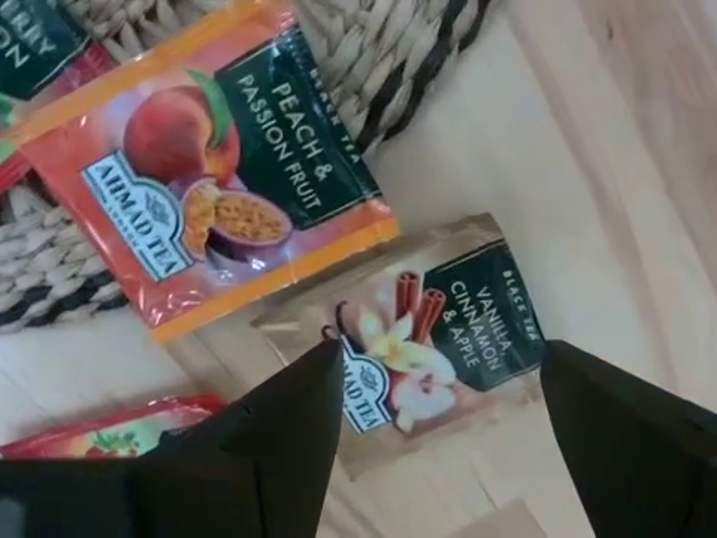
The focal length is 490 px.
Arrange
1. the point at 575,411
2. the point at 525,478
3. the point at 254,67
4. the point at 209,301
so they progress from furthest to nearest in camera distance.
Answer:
the point at 525,478, the point at 209,301, the point at 254,67, the point at 575,411

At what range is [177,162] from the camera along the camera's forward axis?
0.127 metres

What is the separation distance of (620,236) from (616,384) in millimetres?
76

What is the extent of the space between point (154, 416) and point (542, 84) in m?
0.152

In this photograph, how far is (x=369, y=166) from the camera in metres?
0.134

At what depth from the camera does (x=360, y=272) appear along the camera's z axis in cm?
14.1

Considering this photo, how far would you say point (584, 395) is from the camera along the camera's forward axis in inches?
3.28

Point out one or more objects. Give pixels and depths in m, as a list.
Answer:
- woven mat (8, 277): 0.144 m
- vanilla sachet (433, 342): 0.148 m

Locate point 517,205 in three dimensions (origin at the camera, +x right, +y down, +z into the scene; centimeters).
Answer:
(4.6, -1.8, 13.7)

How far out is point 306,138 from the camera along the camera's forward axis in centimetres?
12.3

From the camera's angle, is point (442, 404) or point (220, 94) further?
point (442, 404)

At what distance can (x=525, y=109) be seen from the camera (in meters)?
0.130

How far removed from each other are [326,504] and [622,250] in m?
0.128

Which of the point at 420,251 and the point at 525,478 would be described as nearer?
the point at 420,251

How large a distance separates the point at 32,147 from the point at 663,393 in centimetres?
15.1

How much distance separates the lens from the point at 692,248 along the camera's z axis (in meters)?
0.138

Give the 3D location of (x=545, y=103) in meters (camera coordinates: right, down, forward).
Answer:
(0.051, -0.045, 0.129)

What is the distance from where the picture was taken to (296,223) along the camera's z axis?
131 millimetres
